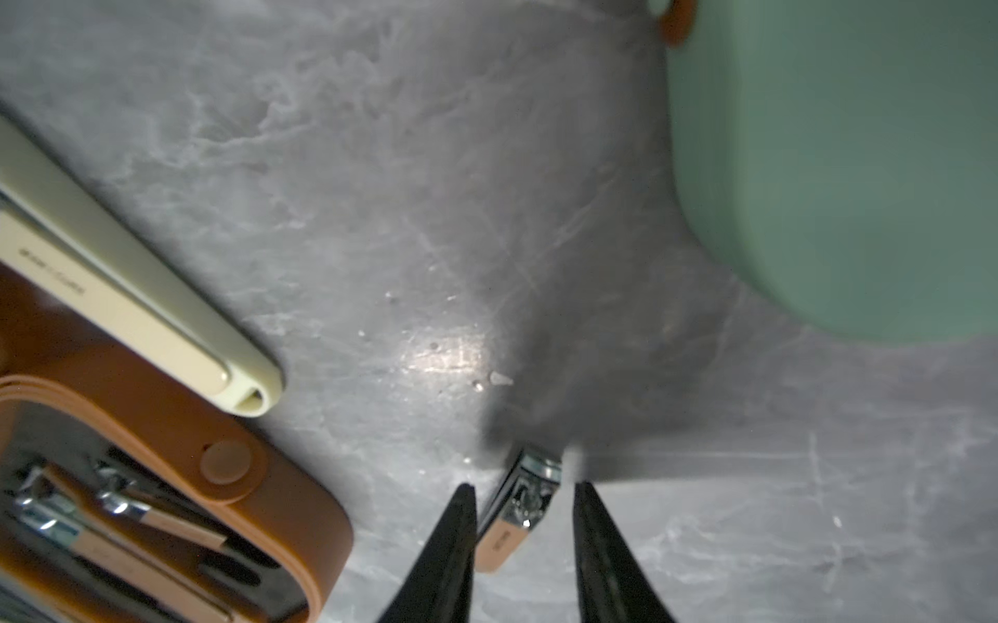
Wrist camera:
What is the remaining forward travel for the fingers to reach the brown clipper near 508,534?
0.6 cm
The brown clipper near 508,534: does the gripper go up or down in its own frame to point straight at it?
Down
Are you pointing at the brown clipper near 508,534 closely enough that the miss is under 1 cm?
No
